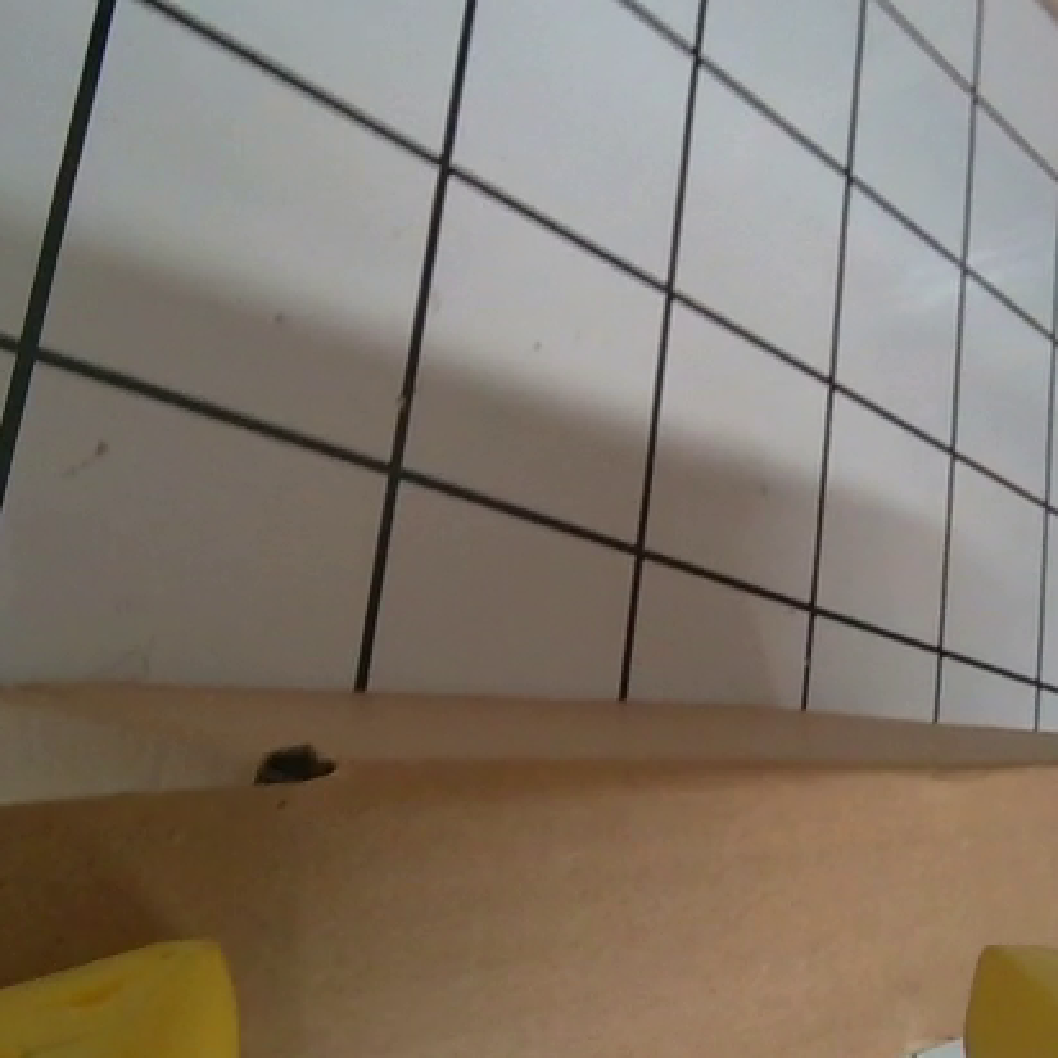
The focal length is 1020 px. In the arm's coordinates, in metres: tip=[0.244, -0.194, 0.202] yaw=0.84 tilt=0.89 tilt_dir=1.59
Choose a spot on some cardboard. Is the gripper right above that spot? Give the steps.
Cardboard: at (530, 969)
Where the gripper would land: (450, 948)
Error right in the picture ≈ 0.011 m
Error up in the picture ≈ -0.003 m
Picture right, in the arm's axes = (cos(yaw), sin(yaw)) = (cos(0.84), sin(0.84)) = (0.667, 0.745)
Picture up, in the arm's axes = (-sin(yaw), cos(yaw)) = (-0.745, 0.667)
Move = error right · picture right + error up · picture up = 0.011 · (0.667, 0.745) + (-0.003) · (-0.745, 0.667) = (0.010, 0.006) m
New position = tip + move = (0.244, -0.194) + (0.010, 0.006) = (0.254, -0.188) m
Length of the move = √(0.010² + 0.006²) = 0.012 m
Lined up (within 0.02 m)? 0.012 < 0.02, so yes
